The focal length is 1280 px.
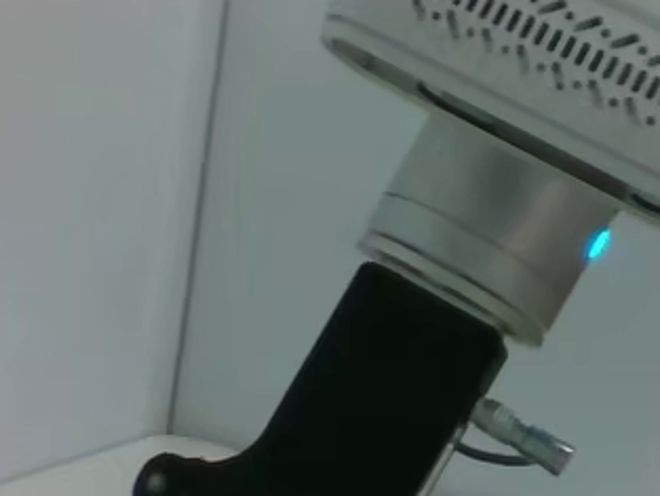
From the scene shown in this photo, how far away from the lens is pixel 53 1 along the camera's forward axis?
0.81m

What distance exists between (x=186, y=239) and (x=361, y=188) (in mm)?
150

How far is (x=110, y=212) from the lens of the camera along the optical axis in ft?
3.02

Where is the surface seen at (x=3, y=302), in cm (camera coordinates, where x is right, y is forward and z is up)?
(-20.3, 81.1, -3.5)

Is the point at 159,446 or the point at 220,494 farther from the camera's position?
the point at 159,446

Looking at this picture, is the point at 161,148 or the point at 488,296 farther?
the point at 161,148

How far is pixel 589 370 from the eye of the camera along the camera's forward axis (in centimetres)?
94.6

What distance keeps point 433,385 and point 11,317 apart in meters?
0.56

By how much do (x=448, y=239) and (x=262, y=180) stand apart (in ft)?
2.39

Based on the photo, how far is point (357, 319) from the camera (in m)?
0.32

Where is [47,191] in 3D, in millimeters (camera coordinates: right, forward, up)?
(-181, 839, 36)

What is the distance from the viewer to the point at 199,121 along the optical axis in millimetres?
1030

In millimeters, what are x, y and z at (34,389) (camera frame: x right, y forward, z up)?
(-196, 861, -94)

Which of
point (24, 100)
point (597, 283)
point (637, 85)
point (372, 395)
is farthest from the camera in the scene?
point (597, 283)

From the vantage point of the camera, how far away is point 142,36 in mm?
926

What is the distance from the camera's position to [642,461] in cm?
93.4

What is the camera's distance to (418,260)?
0.31m

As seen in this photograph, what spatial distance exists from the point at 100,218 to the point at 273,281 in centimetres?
17.4

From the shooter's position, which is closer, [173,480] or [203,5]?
[173,480]

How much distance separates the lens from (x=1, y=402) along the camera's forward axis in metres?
0.82

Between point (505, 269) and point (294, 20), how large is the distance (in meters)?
0.74

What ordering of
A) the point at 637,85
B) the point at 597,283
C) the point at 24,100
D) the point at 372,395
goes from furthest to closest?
1. the point at 597,283
2. the point at 24,100
3. the point at 372,395
4. the point at 637,85

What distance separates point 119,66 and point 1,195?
0.502ft
